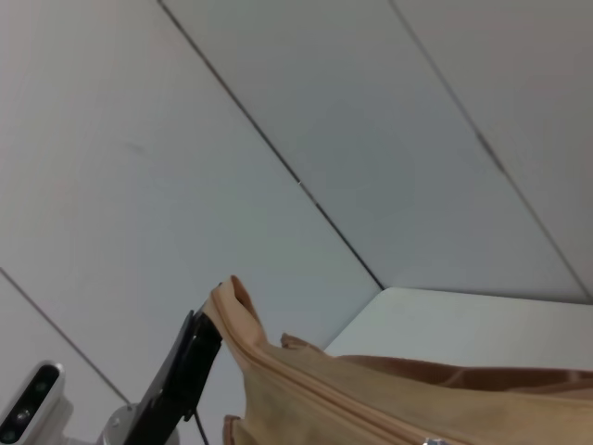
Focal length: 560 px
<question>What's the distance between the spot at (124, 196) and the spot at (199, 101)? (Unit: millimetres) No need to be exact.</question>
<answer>189 millimetres.</answer>
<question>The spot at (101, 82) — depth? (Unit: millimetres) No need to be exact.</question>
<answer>827 millimetres.</answer>
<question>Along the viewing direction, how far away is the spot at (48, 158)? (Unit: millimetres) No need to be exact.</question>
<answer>791 millimetres.</answer>
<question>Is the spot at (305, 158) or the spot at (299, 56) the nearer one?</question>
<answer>The spot at (299, 56).</answer>
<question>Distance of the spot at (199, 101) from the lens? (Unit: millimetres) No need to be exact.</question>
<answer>881 millimetres.</answer>
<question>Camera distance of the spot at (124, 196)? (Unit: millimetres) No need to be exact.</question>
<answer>825 millimetres.</answer>
